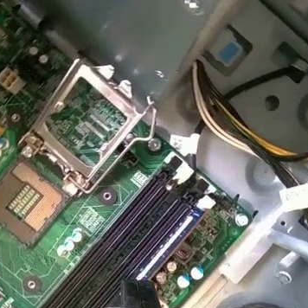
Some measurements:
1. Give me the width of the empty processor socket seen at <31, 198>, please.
0.040m
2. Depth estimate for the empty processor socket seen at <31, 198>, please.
0.214m
